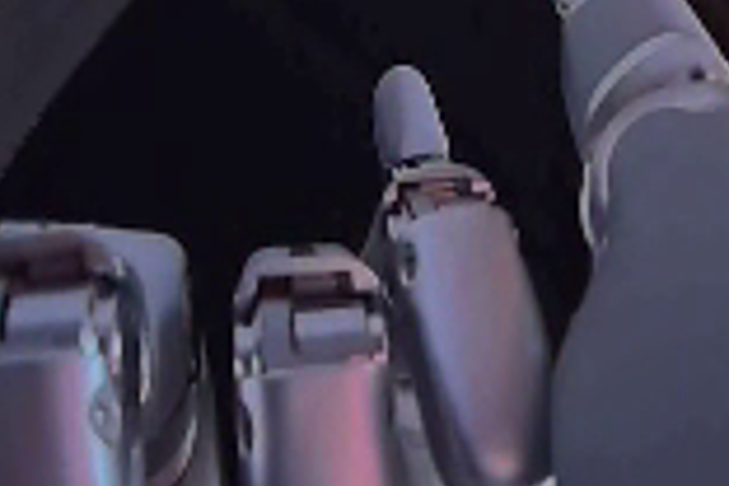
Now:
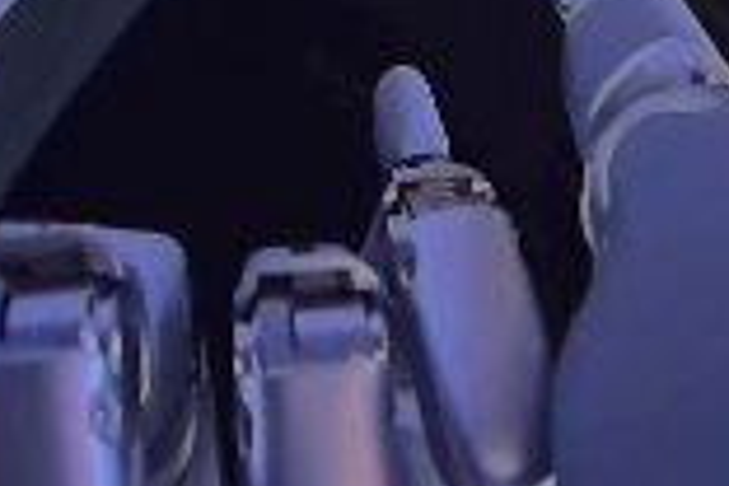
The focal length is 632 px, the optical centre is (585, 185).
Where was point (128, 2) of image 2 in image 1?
out of view
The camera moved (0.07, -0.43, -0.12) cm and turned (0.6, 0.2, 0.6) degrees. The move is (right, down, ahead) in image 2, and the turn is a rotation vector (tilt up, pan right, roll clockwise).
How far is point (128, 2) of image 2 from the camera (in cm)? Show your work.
Same point in image 1: out of view, so can't triangulate
Estimated depth ≈ 26.6 cm
